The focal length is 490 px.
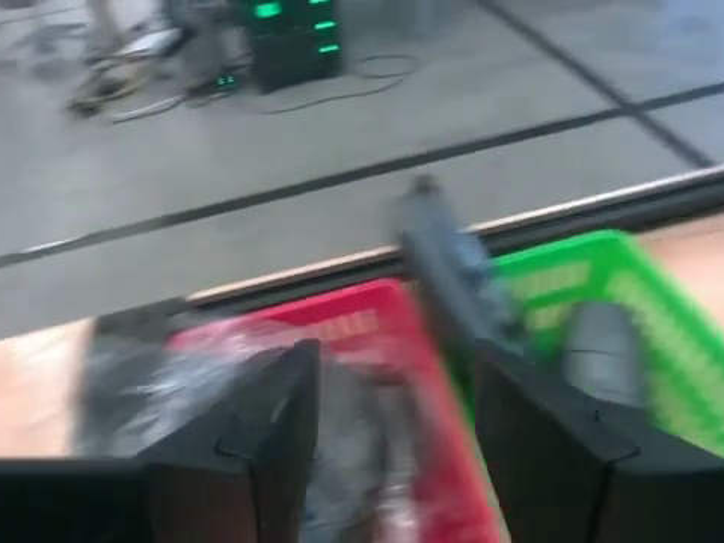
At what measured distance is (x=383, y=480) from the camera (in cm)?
17.5

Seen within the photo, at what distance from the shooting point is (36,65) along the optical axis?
3504mm

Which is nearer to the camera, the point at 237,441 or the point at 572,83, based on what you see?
the point at 237,441

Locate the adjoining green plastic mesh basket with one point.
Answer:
(671, 347)

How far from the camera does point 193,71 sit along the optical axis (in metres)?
2.957

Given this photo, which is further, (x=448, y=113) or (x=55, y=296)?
(x=448, y=113)

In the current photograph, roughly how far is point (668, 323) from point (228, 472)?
0.214m

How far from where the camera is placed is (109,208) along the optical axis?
2.044m

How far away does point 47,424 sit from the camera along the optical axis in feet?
0.867

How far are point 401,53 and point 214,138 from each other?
3.899 feet

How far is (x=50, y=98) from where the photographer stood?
3034 mm

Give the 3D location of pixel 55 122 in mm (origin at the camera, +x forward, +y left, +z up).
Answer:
(2765, 1759, 851)

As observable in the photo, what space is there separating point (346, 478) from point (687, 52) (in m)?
2.893

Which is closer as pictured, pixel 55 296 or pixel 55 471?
pixel 55 471

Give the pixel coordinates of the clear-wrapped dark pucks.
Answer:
(159, 383)

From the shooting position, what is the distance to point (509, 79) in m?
2.375

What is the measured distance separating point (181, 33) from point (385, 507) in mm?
3486

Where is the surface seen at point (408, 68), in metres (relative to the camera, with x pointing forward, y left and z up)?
(2.619, -0.246, 1.086)

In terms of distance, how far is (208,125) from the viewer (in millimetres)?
2456
